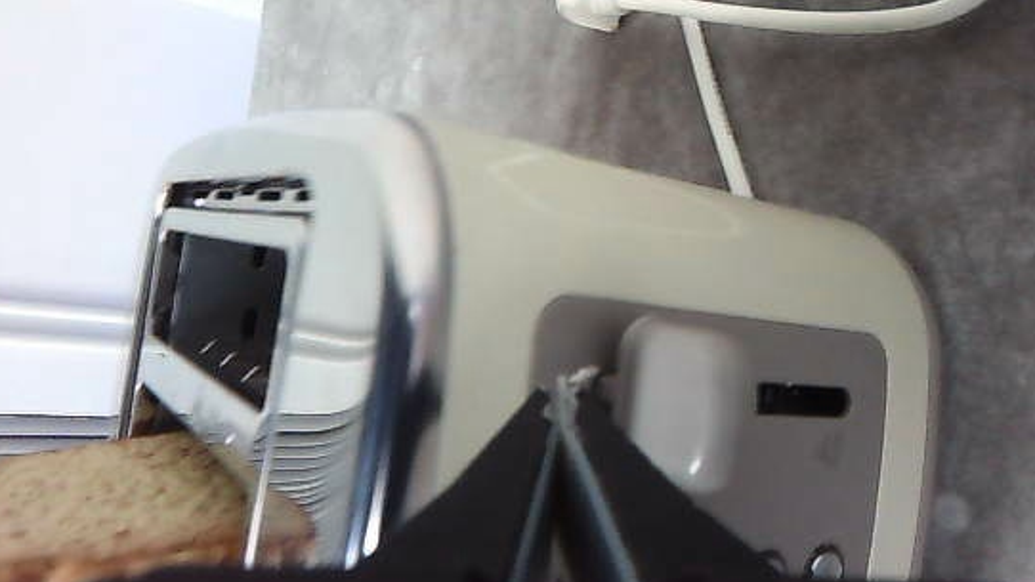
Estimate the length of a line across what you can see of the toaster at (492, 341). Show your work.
Real span: about 26.4 cm
Edges: (134, 333), (934, 351)
Span in the image = sqrt((934 - 134)^2 + (351 - 333)^2) = 800 px
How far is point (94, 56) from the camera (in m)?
1.46
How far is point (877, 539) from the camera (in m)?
0.22
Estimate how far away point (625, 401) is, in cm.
16.4
